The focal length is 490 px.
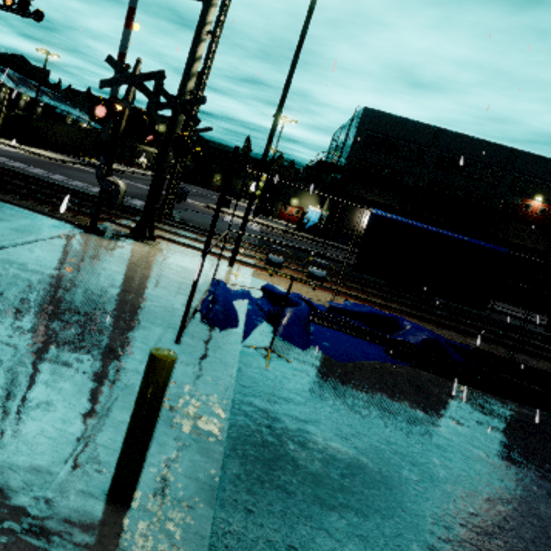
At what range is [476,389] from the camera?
11.8 m

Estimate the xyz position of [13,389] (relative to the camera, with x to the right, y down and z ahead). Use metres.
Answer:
(-2.59, 1.12, 4.64)

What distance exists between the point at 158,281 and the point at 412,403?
557cm

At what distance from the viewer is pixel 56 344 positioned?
234 inches

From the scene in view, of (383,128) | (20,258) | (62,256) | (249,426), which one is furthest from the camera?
(383,128)

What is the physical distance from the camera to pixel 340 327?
40.7 feet

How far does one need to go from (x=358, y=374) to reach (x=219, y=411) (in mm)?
4496

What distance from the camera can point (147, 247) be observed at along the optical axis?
47.3ft

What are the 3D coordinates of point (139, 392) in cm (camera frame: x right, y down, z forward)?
(-103, 87, 367)

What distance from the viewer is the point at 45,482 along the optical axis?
3664 mm

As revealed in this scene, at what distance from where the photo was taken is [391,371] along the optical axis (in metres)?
10.8

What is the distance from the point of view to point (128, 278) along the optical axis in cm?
1023

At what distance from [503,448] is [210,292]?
6178 mm

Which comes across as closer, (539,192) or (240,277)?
(240,277)

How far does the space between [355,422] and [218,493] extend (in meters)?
3.27

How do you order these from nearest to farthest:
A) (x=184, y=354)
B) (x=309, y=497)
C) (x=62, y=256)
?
(x=309, y=497) < (x=184, y=354) < (x=62, y=256)

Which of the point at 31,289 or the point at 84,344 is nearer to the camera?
the point at 84,344

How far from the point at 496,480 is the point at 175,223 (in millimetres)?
18249

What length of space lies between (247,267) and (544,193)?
5057cm

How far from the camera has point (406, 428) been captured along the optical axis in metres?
7.98

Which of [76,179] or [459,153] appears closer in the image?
[76,179]

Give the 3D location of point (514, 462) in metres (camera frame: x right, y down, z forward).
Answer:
(3.42, 2.69, 8.23)

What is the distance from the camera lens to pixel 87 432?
4.46 m
